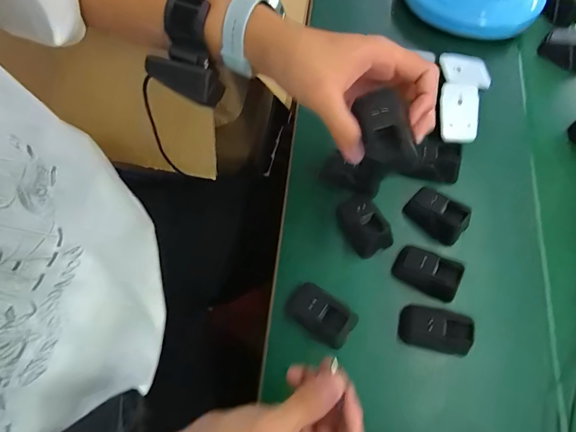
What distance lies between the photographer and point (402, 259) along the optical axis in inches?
14.87

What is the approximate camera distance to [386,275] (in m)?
0.399

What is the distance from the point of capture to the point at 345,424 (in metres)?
0.237

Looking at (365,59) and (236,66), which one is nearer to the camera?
(365,59)

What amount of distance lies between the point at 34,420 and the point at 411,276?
352mm

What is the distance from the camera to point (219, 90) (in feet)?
1.121

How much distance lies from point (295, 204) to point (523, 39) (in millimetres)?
415

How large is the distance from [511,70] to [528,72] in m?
0.041

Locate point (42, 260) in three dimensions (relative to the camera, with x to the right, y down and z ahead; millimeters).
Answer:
(-182, 33, 284)

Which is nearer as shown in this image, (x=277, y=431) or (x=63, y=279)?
(x=277, y=431)

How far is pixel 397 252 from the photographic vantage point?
40.7 centimetres

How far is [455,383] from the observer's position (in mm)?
365

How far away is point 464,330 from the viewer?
13.12 inches

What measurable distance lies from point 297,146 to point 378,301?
0.208 m

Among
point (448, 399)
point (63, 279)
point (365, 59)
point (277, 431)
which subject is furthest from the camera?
point (448, 399)

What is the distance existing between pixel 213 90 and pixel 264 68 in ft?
0.184

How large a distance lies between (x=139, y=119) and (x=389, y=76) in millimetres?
306

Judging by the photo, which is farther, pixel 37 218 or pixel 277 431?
pixel 37 218

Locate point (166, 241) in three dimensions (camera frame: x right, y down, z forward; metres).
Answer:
(-0.177, 0.038, 0.545)

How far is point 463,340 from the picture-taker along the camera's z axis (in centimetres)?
33.0

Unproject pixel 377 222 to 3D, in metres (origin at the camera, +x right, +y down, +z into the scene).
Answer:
(0.097, 0.007, 0.379)

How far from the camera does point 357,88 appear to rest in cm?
30.6

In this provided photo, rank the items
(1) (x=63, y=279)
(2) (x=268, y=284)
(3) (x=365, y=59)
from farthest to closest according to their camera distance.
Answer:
(2) (x=268, y=284) > (1) (x=63, y=279) > (3) (x=365, y=59)
